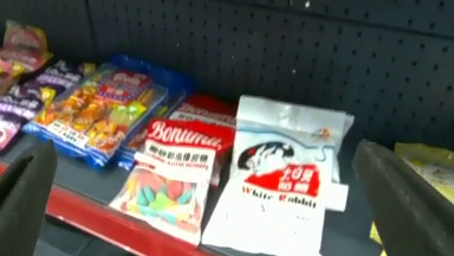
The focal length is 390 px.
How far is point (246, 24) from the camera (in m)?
0.575
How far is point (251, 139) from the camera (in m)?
0.524
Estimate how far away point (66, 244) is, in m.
0.948
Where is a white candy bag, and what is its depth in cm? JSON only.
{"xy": [281, 189], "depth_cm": 47.8}
